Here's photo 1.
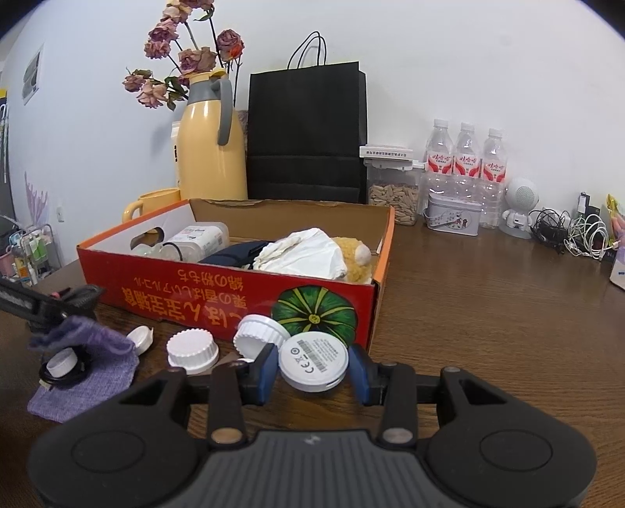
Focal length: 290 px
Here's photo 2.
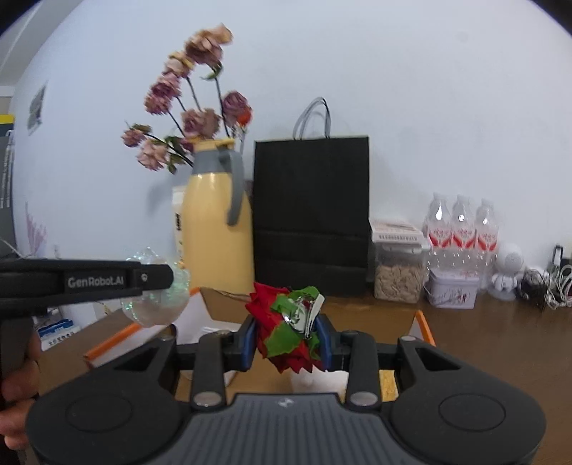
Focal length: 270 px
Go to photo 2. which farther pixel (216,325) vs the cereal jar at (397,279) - the cereal jar at (397,279)
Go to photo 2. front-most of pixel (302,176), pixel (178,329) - pixel (178,329)
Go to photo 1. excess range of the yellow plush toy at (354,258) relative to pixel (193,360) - 6.3 centimeters
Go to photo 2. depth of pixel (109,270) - 9.8 centimeters
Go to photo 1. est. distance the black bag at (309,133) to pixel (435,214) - 30.0 centimeters
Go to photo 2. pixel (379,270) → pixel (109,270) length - 48.7 centimeters
